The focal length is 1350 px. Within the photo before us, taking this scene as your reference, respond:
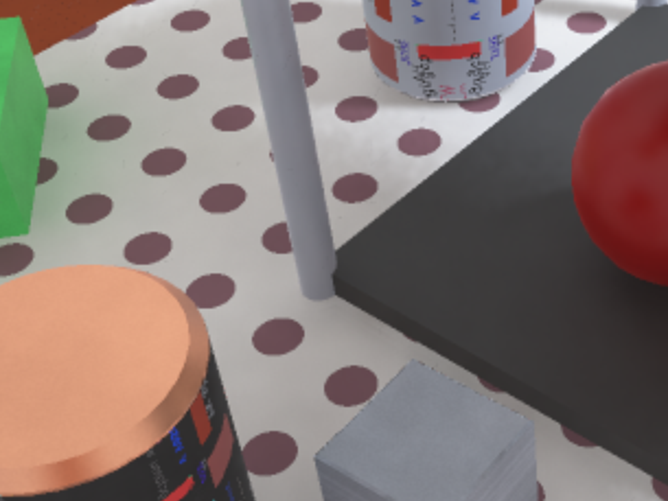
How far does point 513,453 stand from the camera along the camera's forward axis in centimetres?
38.5

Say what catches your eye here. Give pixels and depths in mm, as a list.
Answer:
- cube [430,484]: 376 mm

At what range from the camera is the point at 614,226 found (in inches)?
17.09

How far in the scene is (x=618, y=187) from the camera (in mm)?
427

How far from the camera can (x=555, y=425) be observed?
1.450 feet

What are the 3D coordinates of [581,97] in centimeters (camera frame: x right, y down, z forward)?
(10.3, -6.4, 55.3)

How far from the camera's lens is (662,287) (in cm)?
46.6

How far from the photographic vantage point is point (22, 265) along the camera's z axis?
1.758ft

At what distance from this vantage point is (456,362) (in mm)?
467

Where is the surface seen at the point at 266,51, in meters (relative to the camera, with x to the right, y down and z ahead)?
(-0.021, -0.062, 0.426)

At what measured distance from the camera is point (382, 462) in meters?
0.384

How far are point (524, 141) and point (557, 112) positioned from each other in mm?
23
